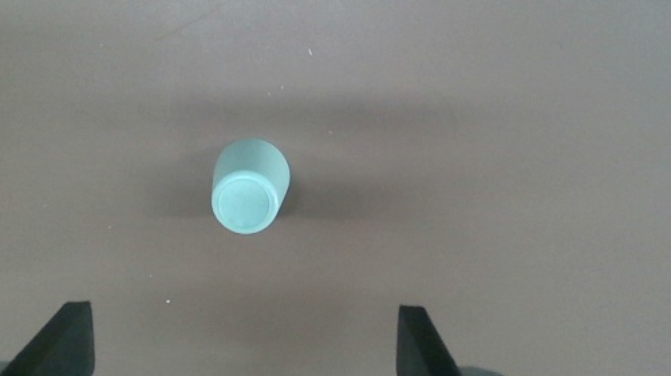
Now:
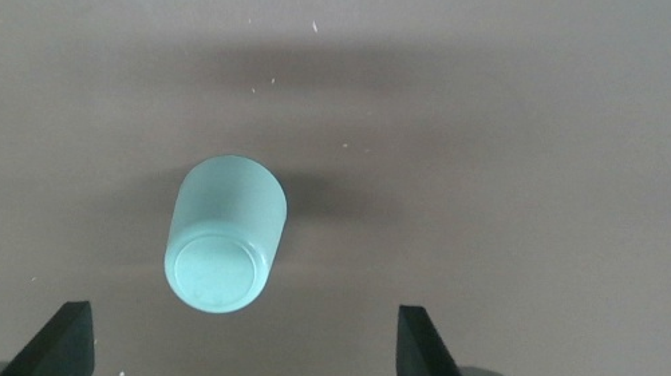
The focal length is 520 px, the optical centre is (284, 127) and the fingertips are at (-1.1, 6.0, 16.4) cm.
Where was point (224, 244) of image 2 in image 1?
[250, 185]
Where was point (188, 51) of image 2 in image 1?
[226, 67]
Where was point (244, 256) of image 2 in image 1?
[263, 193]
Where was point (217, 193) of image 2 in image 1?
[246, 156]
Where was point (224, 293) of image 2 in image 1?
[249, 219]
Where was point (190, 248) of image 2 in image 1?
[229, 188]
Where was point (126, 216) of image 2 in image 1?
[177, 180]
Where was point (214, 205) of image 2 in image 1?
[244, 162]
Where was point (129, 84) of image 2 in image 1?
[185, 89]
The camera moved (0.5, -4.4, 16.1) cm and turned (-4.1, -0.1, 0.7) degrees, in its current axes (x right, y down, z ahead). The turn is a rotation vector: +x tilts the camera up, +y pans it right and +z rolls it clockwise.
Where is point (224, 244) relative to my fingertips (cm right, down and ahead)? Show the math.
Match in image 1: (250, 185)
Lens distortion: small
Corrected for the turn = (250, 185) rotated by (4.1, 0.1, -0.7) degrees = (252, 148)
Parallax in y = 148 - 244 = -96 px
Pixels from centre = 148 - 127 = 21 px
Depth = (focal length * move down - pixels from centre * move ahead) / parallax = (520 * (-4.4) - 21 * 16.1) / (-96) = (-2288 - 338.1) / (-96) = -2626.1 / (-96) = 27.4 cm
Right of the camera = (x - centre x) * depth / focal length = (224 - 284) * 27.4 / 520 = -3.2 cm
Down from the camera = (y - centre y) * depth / focal length = (244 - 127) * 27.4 / 520 = 6.2 cm
Offset = (right, down, depth) - fingertips = (-3.2, 6.2, 27.4) - (-1.1, 6.0, 16.4) = (-2.1, 0.2, 11.0) cm
Between the fingers? no
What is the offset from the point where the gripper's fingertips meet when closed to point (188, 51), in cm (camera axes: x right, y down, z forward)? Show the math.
Match in image 1: (226, 67)
Lens distortion: small
Corrected for the turn = (226, 67) rotated by (4.1, 0.1, -0.7) degrees = (225, 30)
Parallax in x = 225 - 188 = 37 px
Pixels from centre = 225 - 284 = -59 px
Depth = (focal length * move right - pixels from centre * move ahead) / parallax = (520 * 0.5 - (-59) * 16.1) / 37 = (260 - (-949.9)) / 37 = 1209.9 / 37 = 32.7 cm
Right of the camera = (x - centre x) * depth / focal length = (188 - 284) * 32.7 / 520 = -6.0 cm
Down from the camera = (y - centre y) * depth / focal length = (51 - 127) * 32.7 / 520 = -4.8 cm
Offset = (right, down, depth) - fingertips = (-6.0, -4.8, 32.7) - (-1.1, 6.0, 16.4) = (-4.9, -10.8, 16.3) cm
Between the fingers? no
